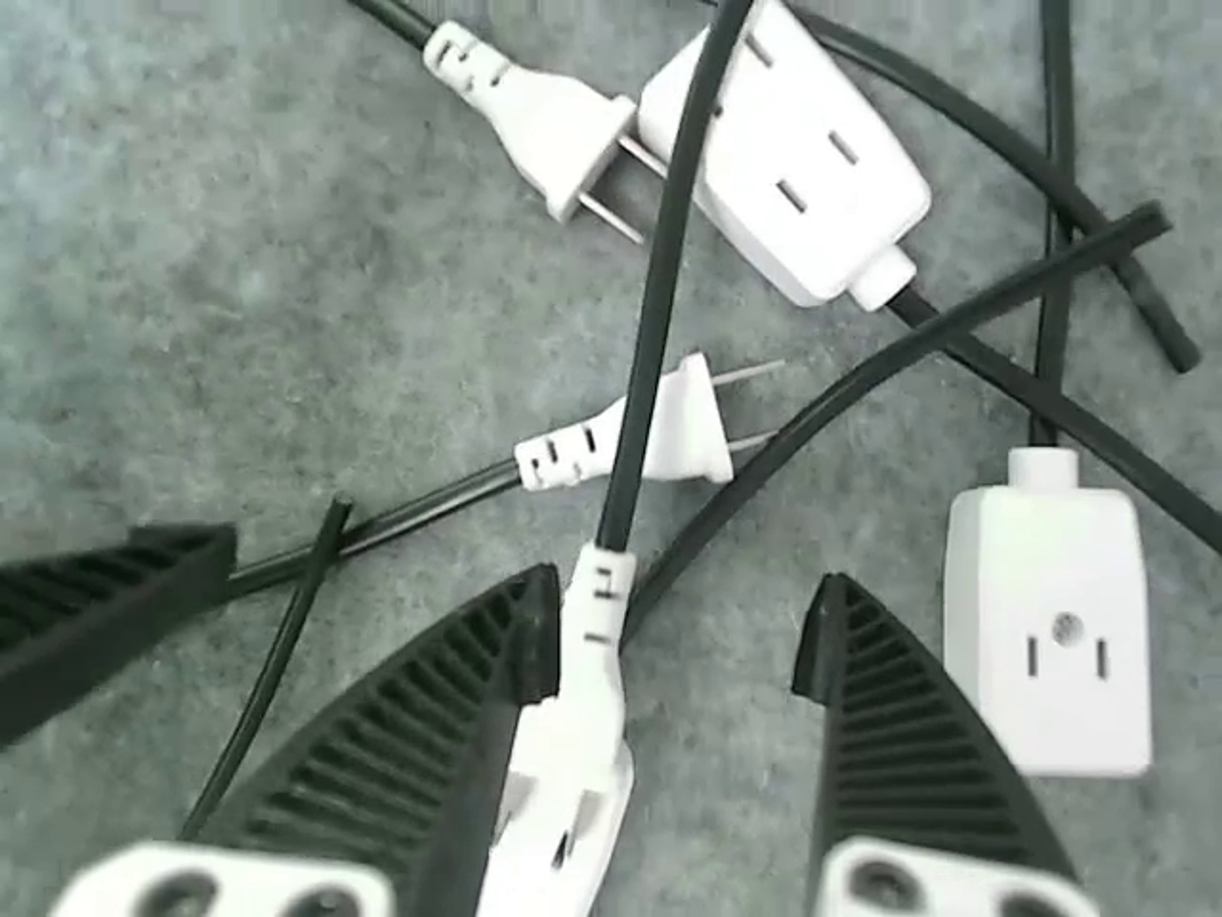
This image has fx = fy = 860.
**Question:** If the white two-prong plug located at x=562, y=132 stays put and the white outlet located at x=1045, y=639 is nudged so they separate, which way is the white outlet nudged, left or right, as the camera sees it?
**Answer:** right

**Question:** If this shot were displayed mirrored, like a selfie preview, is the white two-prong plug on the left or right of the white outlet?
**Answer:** right

